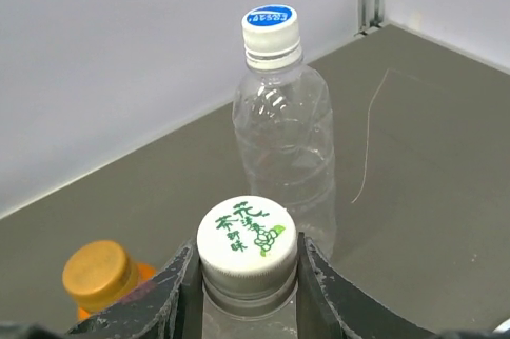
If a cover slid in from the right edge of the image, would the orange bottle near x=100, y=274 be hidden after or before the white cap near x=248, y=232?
after
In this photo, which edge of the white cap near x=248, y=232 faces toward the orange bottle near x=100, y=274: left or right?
left
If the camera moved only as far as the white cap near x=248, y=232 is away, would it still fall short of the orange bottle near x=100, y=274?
yes
